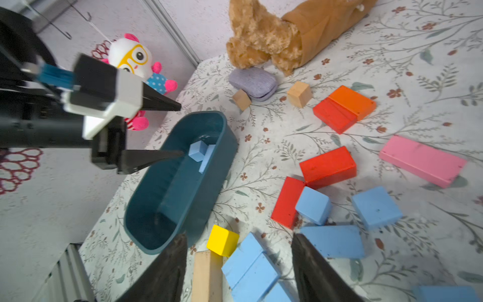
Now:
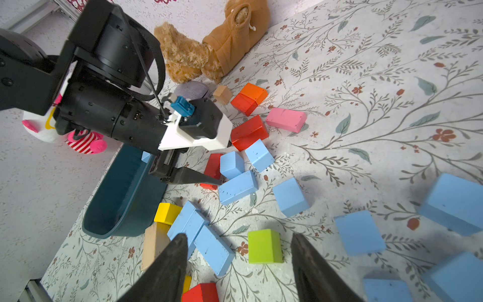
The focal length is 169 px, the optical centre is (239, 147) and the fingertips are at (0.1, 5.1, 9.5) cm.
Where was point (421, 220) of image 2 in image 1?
out of view
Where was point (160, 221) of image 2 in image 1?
[216, 252]
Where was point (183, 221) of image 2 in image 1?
[243, 259]
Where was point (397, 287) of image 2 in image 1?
out of view
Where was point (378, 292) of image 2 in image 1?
out of view
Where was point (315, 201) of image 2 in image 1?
out of view
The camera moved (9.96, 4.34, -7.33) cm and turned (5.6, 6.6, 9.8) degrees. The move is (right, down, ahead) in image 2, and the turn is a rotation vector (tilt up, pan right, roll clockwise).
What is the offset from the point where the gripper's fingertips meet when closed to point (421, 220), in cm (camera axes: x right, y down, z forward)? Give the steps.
In image 1: out of view, so can't triangulate
Depth by eye ≈ 15.5 cm
Right of the camera ≈ 16.7 cm
Down from the camera ≈ 6.3 cm
Offset = (right, down, depth) − fingertips = (16.7, 6.3, 15.5) − (0.1, 5.1, 9.5) = (16.6, 1.2, 6.0) cm
Between the fingers? no
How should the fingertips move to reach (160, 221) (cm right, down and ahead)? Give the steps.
In image 1: (216, 252)
Lens distortion: small
Corrected for the turn = (216, 252) rotated by (-5.6, -6.6, -9.8) degrees = (215, 283)
Shift in y = 283 − 221 = 62 px
Pixels from centre = 283 − 147 = 136 px
Depth = (focal length × move down − pixels from centre × move ahead) / shift = (169 × 4.34 − 136 × (-7.33)) / 62 = (733.46 − (-996.88)) / 62 = 1730.34 / 62 = 27.9 cm
Right of the camera ≈ -13.1 cm
Down from the camera ≈ 11.3 cm
Offset = (right, down, depth) − fingertips = (-13.1, 11.3, 27.9) − (0.1, 5.1, 9.5) = (-13.2, 6.2, 18.4) cm
Between the fingers? no
